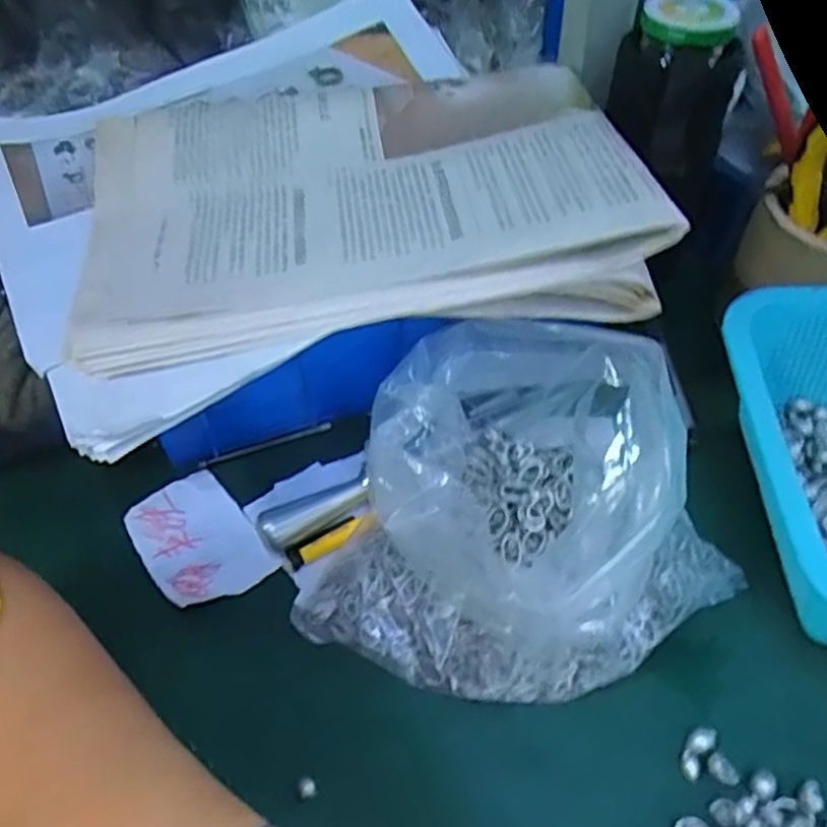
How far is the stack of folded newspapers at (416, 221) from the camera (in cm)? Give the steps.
Endpoints: (67, 322), (680, 209)
True size ~ 32.8 cm
Size in pixels = sqrt((680 - 67)**2 + (322 - 209)**2) = 623 px
Focal length ~ 730 px
Depth = focal length * true size / size in pixels = 730 * 32.8 / 623 = 38.4 cm
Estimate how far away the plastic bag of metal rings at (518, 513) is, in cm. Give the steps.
Endpoints: (300, 589), (741, 589)
True size ~ 20.1 cm
Size in pixels = 741 - 300 = 441 px
Depth = focal length * true size / size in pixels = 730 * 20.1 / 441 = 33.3 cm
